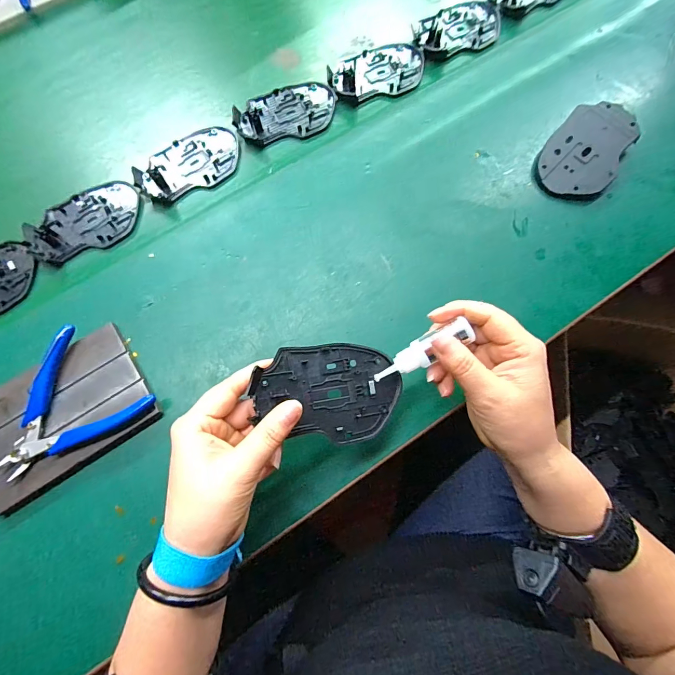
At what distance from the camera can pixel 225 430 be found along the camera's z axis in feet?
0.829

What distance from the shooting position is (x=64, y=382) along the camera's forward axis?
1.042ft

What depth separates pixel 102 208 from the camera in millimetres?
383

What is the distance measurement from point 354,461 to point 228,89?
442 millimetres

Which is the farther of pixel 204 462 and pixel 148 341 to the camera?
pixel 148 341

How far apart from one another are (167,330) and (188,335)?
0.021 meters

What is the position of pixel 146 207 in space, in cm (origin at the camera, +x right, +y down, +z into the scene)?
(-20.3, -13.8, 38.4)

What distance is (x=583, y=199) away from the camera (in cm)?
36.5

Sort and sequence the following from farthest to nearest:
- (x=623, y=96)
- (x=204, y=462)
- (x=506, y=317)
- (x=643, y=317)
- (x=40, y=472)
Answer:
(x=643, y=317)
(x=623, y=96)
(x=40, y=472)
(x=506, y=317)
(x=204, y=462)

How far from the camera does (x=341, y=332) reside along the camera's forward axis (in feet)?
1.117

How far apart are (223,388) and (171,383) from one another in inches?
3.91

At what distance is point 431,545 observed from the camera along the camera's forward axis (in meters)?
0.443

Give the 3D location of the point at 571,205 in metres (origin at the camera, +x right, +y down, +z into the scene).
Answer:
(0.237, -0.133, 0.366)

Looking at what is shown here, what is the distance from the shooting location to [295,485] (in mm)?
311

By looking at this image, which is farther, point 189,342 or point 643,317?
point 643,317

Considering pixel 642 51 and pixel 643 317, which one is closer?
pixel 642 51

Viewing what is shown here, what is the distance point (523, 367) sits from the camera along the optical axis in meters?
0.249

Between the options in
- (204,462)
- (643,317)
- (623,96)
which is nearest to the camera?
(204,462)

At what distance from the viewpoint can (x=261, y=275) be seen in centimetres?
35.3

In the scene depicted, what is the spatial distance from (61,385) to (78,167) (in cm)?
24.5

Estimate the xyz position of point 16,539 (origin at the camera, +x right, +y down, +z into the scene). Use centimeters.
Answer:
(-26.2, 16.5, 29.5)

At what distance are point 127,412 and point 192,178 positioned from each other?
9.86 inches

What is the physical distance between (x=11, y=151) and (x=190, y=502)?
0.454m
